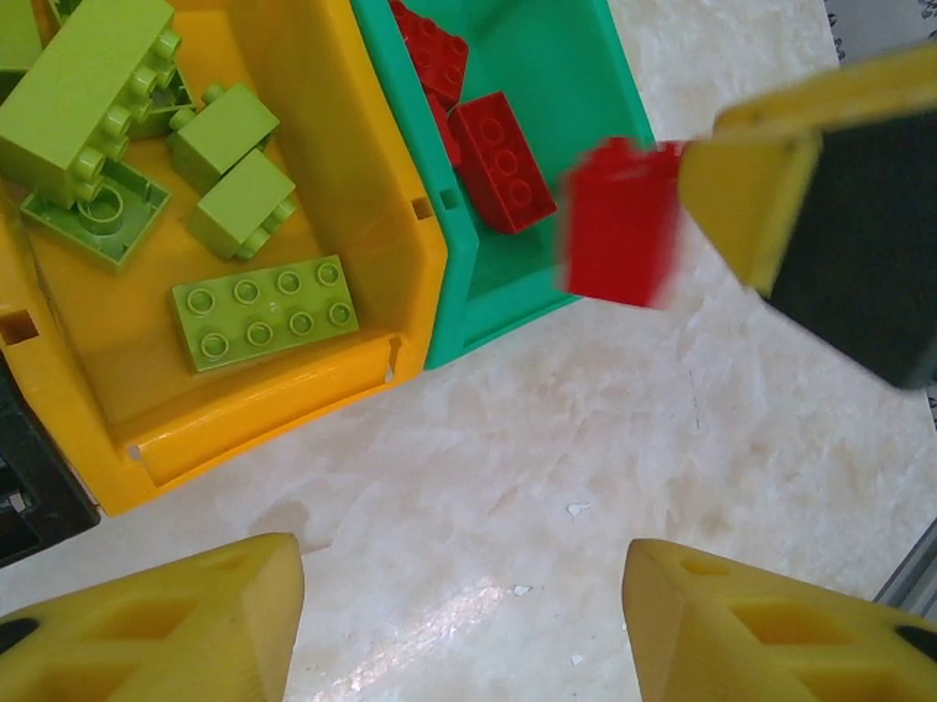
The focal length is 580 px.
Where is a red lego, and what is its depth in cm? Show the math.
Pixel: (502, 179)
Edges: (467, 103), (525, 226)
Size in the image = sqrt((525 - 467)**2 + (226 - 103)**2) = 136 px
True size ~ 6.4 cm
Distance from the camera = focal length * true size / size in the image = 580 * 6.4 / 136 = 27.3 cm
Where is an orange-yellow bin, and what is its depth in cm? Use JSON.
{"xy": [90, 337], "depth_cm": 20.0}
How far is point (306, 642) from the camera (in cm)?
23.4
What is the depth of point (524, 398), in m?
0.301
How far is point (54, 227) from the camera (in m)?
0.179
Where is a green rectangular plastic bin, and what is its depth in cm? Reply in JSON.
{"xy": [554, 54], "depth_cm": 26.3}
